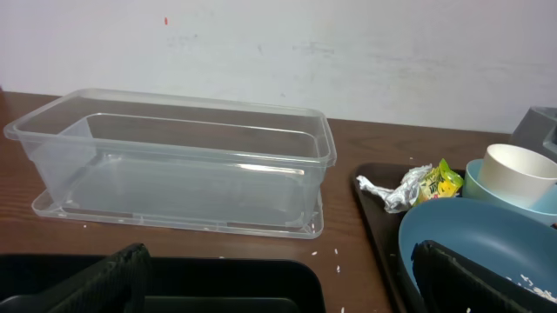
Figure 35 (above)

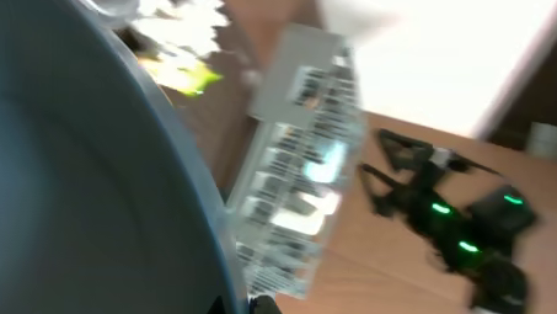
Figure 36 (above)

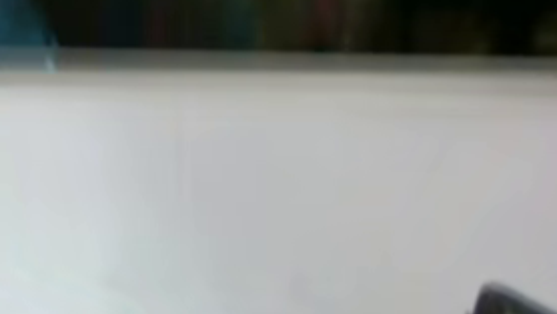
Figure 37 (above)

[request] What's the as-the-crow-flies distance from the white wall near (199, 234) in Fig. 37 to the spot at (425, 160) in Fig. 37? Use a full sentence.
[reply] The vector from the white wall near (199, 234) in Fig. 37 to the spot at (425, 160) in Fig. 37 has a length of 23.1 centimetres.
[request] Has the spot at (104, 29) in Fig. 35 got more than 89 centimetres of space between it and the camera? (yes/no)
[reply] No.
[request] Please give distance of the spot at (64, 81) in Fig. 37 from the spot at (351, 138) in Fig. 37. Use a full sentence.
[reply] The segment joining the spot at (64, 81) in Fig. 37 and the spot at (351, 138) in Fig. 37 has a length of 32.2 centimetres.
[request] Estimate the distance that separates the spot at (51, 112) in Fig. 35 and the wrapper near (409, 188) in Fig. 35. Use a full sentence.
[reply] The distance separating the spot at (51, 112) in Fig. 35 and the wrapper near (409, 188) in Fig. 35 is roughly 41.3 centimetres.
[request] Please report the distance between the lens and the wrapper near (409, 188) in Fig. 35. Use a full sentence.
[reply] The z-distance from the camera to the wrapper near (409, 188) in Fig. 35 is 34.3 centimetres.
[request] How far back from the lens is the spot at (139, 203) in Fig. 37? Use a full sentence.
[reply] The photo places the spot at (139, 203) in Fig. 37 at a depth of 69.1 centimetres.
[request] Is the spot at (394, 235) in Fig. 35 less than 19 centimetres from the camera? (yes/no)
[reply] No.
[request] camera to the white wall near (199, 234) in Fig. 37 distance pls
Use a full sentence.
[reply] The white wall near (199, 234) in Fig. 37 has a depth from the camera of 67.4 centimetres.
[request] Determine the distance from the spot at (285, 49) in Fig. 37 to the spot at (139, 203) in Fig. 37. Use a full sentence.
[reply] Between the spot at (285, 49) in Fig. 37 and the spot at (139, 203) in Fig. 37, the distance is 22.4 centimetres.
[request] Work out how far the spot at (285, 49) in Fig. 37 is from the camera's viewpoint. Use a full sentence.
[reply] From the look of it, the spot at (285, 49) in Fig. 37 is 64.7 centimetres from the camera.
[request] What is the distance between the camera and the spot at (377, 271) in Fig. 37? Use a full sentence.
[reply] From the look of it, the spot at (377, 271) in Fig. 37 is 62.4 centimetres from the camera.
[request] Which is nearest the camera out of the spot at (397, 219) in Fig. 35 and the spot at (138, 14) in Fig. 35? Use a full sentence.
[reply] Between the spot at (138, 14) in Fig. 35 and the spot at (397, 219) in Fig. 35, the nearer to the camera turns out to be the spot at (397, 219) in Fig. 35.
